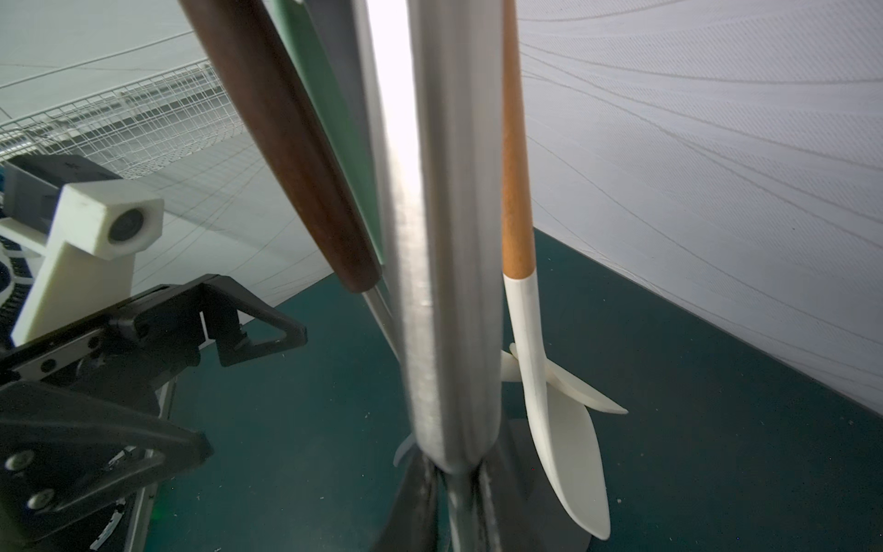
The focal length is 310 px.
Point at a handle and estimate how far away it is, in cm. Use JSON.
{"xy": [234, 27], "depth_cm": 7.5}
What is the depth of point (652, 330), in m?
0.428
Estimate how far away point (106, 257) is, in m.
0.163
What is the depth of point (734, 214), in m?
0.351
